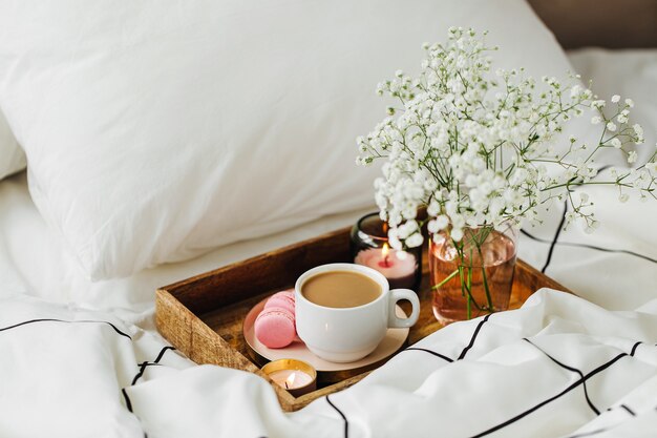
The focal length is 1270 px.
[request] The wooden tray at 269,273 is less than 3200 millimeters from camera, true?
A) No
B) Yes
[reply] B
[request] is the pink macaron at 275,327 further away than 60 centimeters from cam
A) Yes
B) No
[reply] A
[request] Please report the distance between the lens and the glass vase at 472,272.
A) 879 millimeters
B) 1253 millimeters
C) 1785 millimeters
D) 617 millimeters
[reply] B
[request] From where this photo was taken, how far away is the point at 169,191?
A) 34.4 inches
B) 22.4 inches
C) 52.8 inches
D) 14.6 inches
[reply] C
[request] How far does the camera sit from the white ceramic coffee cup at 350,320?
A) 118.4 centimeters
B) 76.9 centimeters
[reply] A
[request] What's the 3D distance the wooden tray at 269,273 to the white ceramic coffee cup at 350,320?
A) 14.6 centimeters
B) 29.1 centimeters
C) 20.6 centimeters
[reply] C
